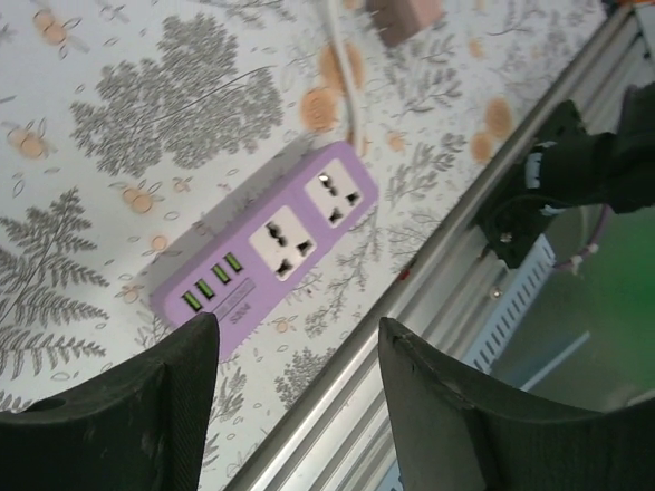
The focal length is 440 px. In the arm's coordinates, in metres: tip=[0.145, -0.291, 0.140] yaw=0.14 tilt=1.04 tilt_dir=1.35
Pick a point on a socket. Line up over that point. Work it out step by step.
Socket: pixel (244, 272)
Spot straight below the gripper: (189, 312)
Gap right in the image ≈ 0.021 m
Gap up in the image ≈ 0.023 m
Image right, in the arm's axes = (cos(yaw), sin(yaw)) = (cos(0.14), sin(0.14)) = (0.990, 0.140)
Image up, in the arm's axes = (-sin(yaw), cos(yaw)) = (-0.140, 0.990)
Move = gap right × image right + gap up × image up = 0.021 × (0.990, 0.140) + 0.023 × (-0.140, 0.990) = (0.018, 0.026) m
Goal = tip + move = (0.145, -0.291) + (0.018, 0.026) = (0.163, -0.265) m
Length of the move = √(0.018² + 0.026²) = 0.032 m
Lined up before the move (within 0.02 m)? 0.032 ≥ 0.02, so no
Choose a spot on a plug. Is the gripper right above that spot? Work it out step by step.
Plug: pixel (398, 19)
Spot straight below the gripper: (189, 312)
Gap right in the image ≈ 0.142 m
Gap up in the image ≈ 0.214 m
Image right, in the arm's axes = (cos(yaw), sin(yaw)) = (cos(0.14), sin(0.14)) = (0.990, 0.140)
Image up, in the arm's axes = (-sin(yaw), cos(yaw)) = (-0.140, 0.990)
Move = gap right × image right + gap up × image up = 0.142 × (0.990, 0.140) + 0.214 × (-0.140, 0.990) = (0.111, 0.232) m
Goal = tip + move = (0.145, -0.291) + (0.111, 0.232) = (0.256, -0.059) m
Length of the move = √(0.111² + 0.232²) = 0.257 m
Lined up (within 0.02 m)? 0.257 ≥ 0.02, so no
